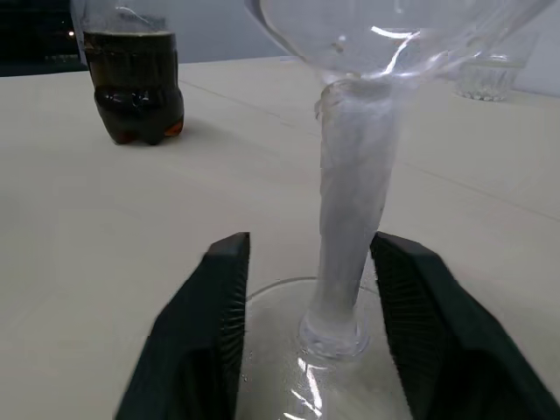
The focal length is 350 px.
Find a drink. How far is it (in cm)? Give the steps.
Location: (133, 66)
Edge pixels: (128, 33), (141, 140)
Apparent size = √((141 − 128)² + (140 − 33)²) = 108 px
Physical size ≈ 7.5 cm
Distance from the camera = focal length × physical size ÷ apparent size = 350 × 7.5 ÷ 108 = 24.3 cm
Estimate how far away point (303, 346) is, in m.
0.110
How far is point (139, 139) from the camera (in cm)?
27.7
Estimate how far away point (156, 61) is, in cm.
24.7
